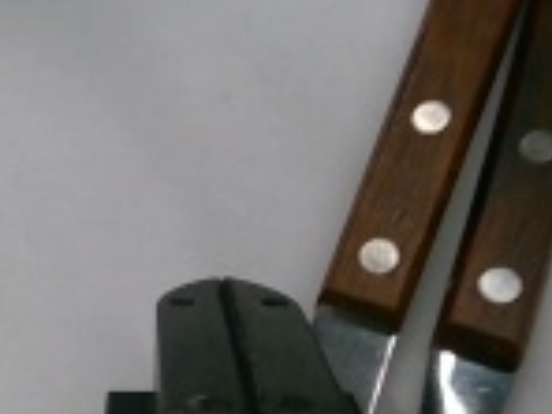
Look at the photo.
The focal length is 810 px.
- In the actual world, the spot at pixel (382, 65) is how far from the spot at pixel (54, 165)?
Options: 6.5 cm | 3.1 cm
- 6.5 cm
- Between the spot at pixel (83, 333) and the spot at pixel (382, 65), which is nearer the lens?
Options: the spot at pixel (83, 333) | the spot at pixel (382, 65)
- the spot at pixel (83, 333)
- What depth does the camera see the spot at pixel (494, 50) at?
Options: 5.7 cm | 14.8 cm | 9.2 cm | 3.6 cm
- 14.8 cm
- How far do you reckon the spot at pixel (184, 274) is from the spot at pixel (83, 333)?
- 2.0 cm
- Along the viewing direction, how far away is the spot at pixel (184, 274)?
Options: 21.2 cm | 13.7 cm | 32.6 cm
- 13.7 cm
- How much is the distance from the spot at pixel (207, 184) to the spot at pixel (494, 50)?
Options: 5.3 cm | 3.0 cm | 1.7 cm
- 5.3 cm
- Estimate how far from the lens the spot at pixel (207, 184) is.
Options: 14.7 cm | 7.0 cm
- 14.7 cm
- what is distance of the spot at pixel (54, 165) to the camera
Options: 7.7 cm | 4.0 cm | 14.9 cm
- 14.9 cm
